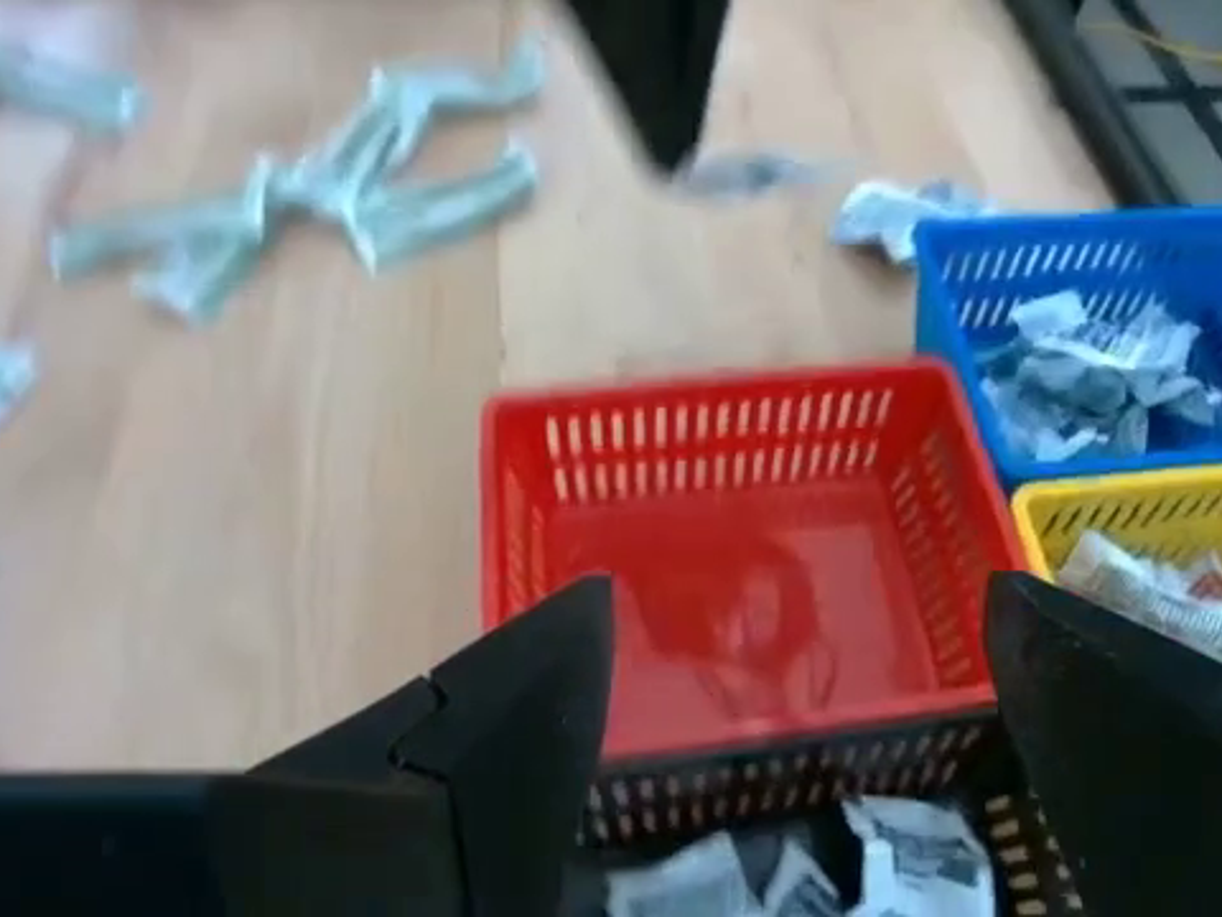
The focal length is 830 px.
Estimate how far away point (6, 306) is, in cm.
33.1
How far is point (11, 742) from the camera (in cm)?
24.5
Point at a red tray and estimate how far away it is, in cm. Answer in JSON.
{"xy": [739, 574], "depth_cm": 28.7}
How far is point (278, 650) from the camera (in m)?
0.265
